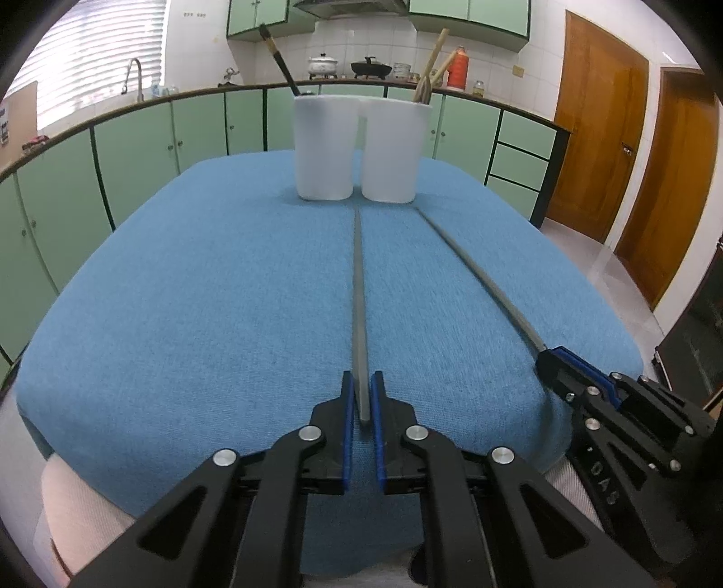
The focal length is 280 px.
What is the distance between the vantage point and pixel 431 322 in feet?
0.54

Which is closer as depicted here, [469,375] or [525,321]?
[469,375]

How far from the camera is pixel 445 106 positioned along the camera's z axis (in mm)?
1281

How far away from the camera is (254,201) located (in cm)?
28.7

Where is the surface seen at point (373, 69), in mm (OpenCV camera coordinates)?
(82, -1650, 1394)

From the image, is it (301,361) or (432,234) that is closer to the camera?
(301,361)

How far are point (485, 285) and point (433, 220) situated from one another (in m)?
0.11

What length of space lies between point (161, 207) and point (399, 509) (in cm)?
40.4

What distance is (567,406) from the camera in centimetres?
12.4

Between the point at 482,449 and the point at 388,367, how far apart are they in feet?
0.21

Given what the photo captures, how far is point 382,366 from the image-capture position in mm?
140

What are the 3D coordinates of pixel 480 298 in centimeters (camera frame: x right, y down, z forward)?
(8.7, -0.7, 18.9)

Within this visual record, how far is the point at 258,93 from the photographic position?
4.819ft

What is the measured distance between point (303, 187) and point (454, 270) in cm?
19.1

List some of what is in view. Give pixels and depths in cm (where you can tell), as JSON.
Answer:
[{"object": "blue tablecloth", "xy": [203, 294], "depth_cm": 16.7}, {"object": "sink tap", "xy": [139, 84]}]

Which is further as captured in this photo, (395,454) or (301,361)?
(301,361)

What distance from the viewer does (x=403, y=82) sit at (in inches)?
50.72

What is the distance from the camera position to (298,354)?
5.53 inches
